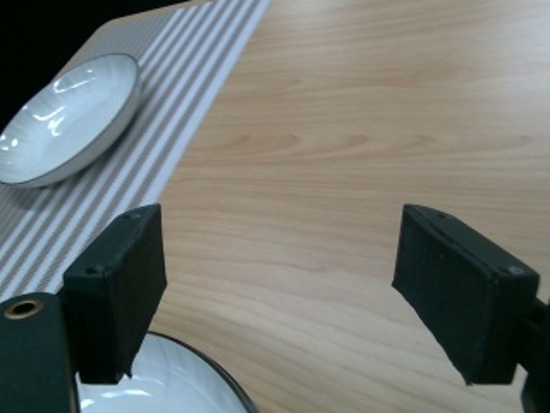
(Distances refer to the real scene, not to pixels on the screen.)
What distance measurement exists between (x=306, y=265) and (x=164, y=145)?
7.12 inches

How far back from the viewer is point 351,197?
222mm

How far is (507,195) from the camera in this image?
19.1cm

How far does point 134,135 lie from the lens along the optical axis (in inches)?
13.60

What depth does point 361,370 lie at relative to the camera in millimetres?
168

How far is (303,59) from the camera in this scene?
31.9 cm

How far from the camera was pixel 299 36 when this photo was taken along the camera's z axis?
13.39 inches

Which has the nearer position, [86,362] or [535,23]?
[86,362]

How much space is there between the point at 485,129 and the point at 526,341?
0.179 m

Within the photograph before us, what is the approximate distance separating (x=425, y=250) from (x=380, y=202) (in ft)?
0.423

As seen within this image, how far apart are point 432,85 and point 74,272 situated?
9.75 inches

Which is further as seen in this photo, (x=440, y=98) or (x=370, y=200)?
(x=440, y=98)

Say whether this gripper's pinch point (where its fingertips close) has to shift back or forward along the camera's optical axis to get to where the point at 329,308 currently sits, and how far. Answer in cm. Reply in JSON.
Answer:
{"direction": "forward", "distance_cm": 7.6}

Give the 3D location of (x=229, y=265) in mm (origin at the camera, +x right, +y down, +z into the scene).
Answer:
(-28, 36, 223)

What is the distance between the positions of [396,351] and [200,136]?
218 mm

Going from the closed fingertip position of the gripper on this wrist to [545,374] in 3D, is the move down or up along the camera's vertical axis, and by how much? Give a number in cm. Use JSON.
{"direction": "down", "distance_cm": 2.1}

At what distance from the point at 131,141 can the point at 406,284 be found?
0.306 m

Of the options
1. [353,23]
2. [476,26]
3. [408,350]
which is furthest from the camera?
[353,23]

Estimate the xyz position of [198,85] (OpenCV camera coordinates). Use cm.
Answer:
(-7.4, -11.7, 35.5)

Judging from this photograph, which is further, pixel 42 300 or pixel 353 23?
pixel 353 23

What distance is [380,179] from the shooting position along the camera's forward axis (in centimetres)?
22.2

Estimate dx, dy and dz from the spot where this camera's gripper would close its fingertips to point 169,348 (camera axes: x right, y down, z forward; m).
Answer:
(-0.046, 0.054, 0.043)

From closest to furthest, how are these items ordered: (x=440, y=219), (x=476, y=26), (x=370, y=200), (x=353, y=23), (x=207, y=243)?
(x=440, y=219) → (x=370, y=200) → (x=207, y=243) → (x=476, y=26) → (x=353, y=23)

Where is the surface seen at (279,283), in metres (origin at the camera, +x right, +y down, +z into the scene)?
(0.002, 0.042, 0.206)

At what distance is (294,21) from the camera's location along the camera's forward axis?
1.179 ft

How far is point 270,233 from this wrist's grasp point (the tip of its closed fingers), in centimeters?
11.5

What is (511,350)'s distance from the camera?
0.231 feet
